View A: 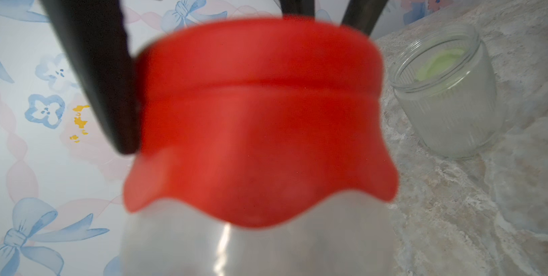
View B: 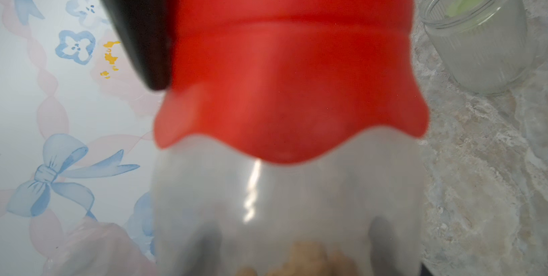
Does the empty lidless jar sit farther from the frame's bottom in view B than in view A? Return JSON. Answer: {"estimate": "yes"}
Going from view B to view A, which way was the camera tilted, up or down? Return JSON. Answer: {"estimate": "up"}
